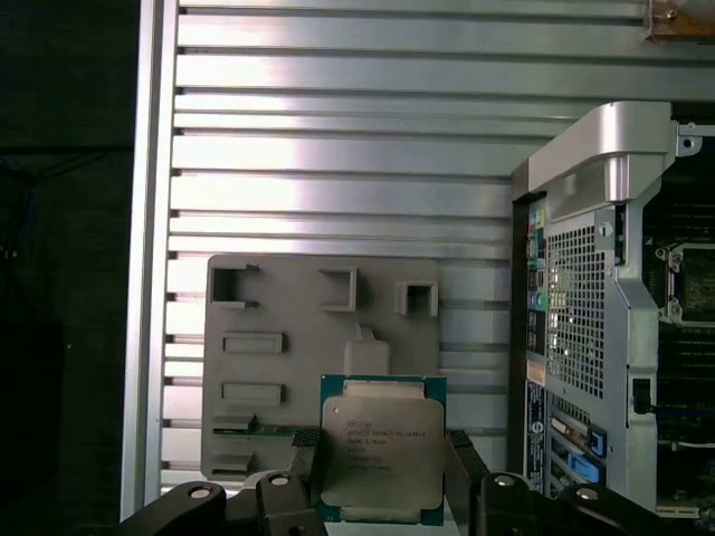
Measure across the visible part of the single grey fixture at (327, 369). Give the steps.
Physical size ≈ 21.5 cm
Edges: (204, 366), (437, 373)
Size in the image = √((437 − 204)² + (373 − 366)²) = 233 px
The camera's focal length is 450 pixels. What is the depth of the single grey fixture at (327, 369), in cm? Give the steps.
Depth = focal length × physical size / size in the image = 450 × 21.5 / 233 = 41.5 cm
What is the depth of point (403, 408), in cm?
15.3
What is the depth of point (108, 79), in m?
1.28
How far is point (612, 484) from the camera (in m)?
0.26
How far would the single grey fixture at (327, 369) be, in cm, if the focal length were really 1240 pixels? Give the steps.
Depth = focal length × physical size / size in the image = 1240 × 21.5 / 233 = 114.4 cm
